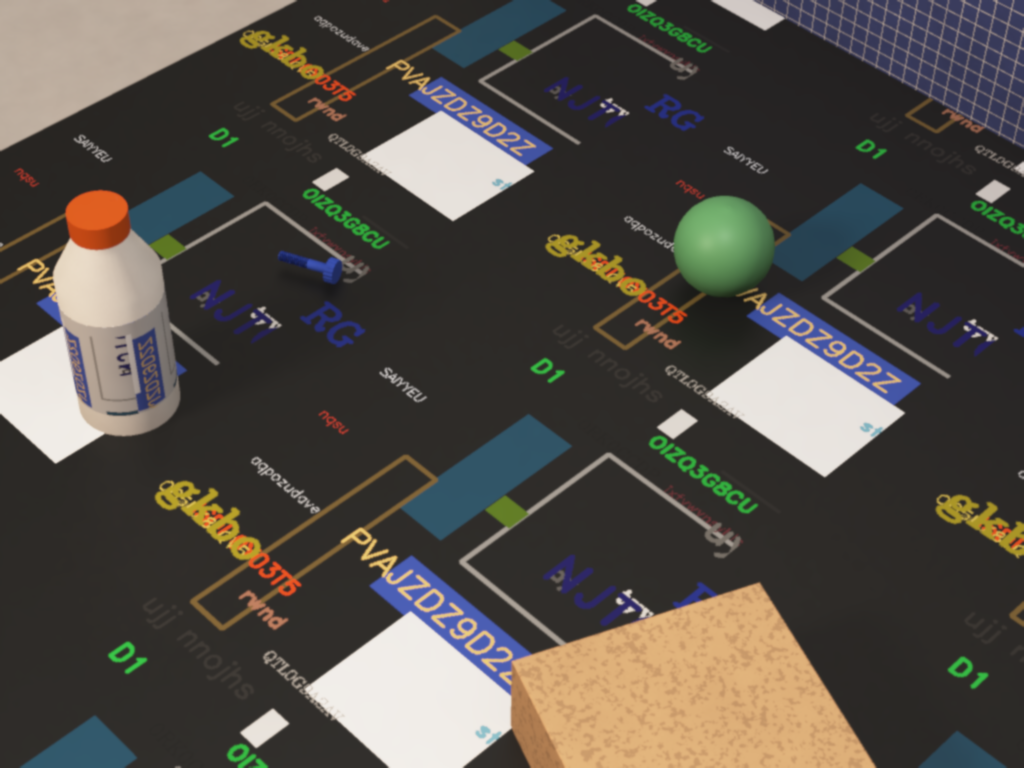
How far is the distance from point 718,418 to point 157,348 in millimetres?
298

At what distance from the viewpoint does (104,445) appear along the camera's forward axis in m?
1.049

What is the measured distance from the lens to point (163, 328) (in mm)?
1025

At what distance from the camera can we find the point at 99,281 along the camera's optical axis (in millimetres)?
985

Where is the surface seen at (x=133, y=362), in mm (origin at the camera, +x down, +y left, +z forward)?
(-11, 193, 1019)

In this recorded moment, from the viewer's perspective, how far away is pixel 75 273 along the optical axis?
987mm

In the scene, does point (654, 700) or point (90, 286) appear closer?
point (654, 700)

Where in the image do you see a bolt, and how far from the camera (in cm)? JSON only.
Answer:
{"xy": [326, 268], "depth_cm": 113.1}

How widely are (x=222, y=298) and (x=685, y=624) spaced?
1.201 ft

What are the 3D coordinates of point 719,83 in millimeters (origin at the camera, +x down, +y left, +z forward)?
(-193, -133, 1281)

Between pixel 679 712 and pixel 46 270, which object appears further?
pixel 46 270

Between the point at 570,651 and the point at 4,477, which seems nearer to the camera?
the point at 570,651

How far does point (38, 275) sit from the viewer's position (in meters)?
1.142

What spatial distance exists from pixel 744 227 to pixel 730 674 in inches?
11.96

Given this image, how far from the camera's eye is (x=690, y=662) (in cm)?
89.1

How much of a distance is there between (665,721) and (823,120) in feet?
1.684

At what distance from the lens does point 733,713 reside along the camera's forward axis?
2.859ft

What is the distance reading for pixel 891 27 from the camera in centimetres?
126.7
